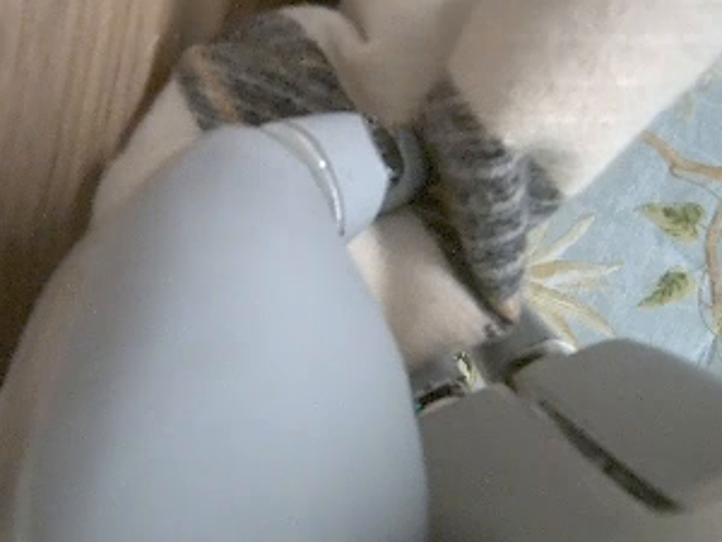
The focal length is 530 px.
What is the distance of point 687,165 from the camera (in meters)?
0.447

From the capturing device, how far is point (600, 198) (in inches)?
18.41

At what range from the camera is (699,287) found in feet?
1.476

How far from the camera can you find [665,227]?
1.491 feet

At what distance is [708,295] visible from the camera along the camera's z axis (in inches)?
17.65
